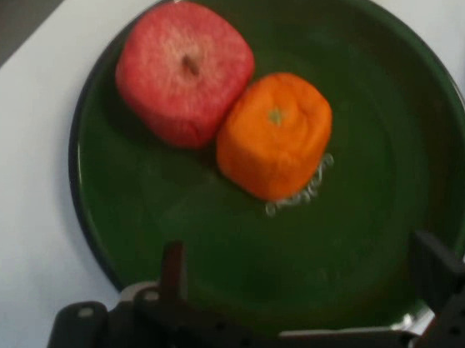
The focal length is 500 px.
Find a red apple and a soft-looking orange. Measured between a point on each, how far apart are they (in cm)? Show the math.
Red apple: pixel (186, 65), depth ≈ 26.0 cm
Soft-looking orange: pixel (272, 138), depth ≈ 25.3 cm
Difference in the image plane ≈ 5.8 cm
Depth difference = 26.0 − 25.3 = 0.7 cm
Distance = √(difference in the image plane² + depth difference²) = √(5.8² + 0.7²) = 5.8 cm
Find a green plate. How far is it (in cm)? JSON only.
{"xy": [319, 261], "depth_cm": 27.8}
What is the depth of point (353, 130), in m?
0.305
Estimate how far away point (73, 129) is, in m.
0.273
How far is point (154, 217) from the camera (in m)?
0.284
